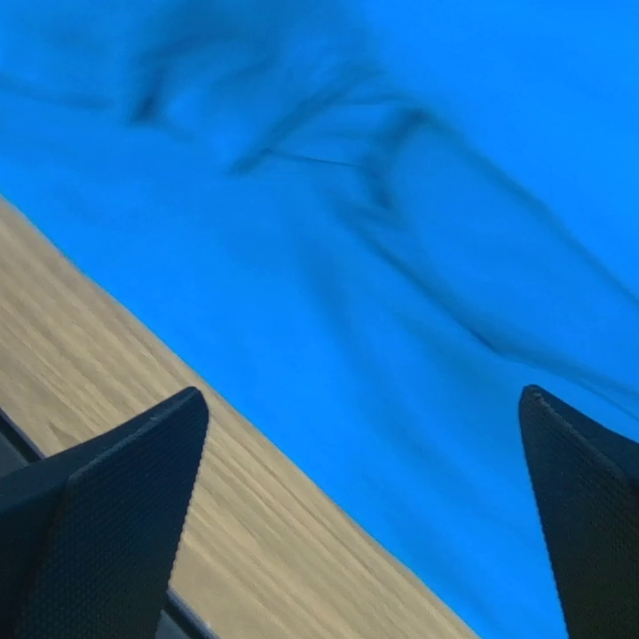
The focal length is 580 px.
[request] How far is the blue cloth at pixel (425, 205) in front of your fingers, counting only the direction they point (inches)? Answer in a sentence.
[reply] Along the gripper's pointing direction, the blue cloth at pixel (425, 205) lies ahead of the fingertips by 3.7in.
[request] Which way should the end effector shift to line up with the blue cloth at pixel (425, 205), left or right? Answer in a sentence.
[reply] The lateral correction needed for the blue cloth at pixel (425, 205) is to the right.
